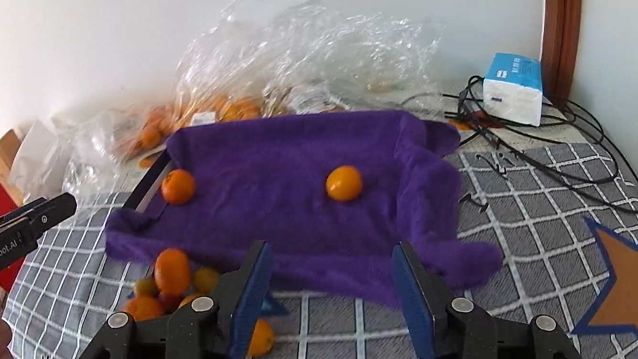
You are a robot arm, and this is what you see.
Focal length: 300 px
> Would the small fruit at (344, 183) be narrow enough to fit between fingers spread 0.8 in apart? Reply YES or NO.
NO
> Horizontally in the photo, is the path from the small fruit at (344, 183) to the tangerine to the right or to the left?
left
> The small fruit at (344, 183) is fixed in place; which horizontal direction should the tissue pack be shifted to reach it?
left
> Which direction in the image, down or up, should the small fruit at (344, 183) be moved toward the tissue pack?
up
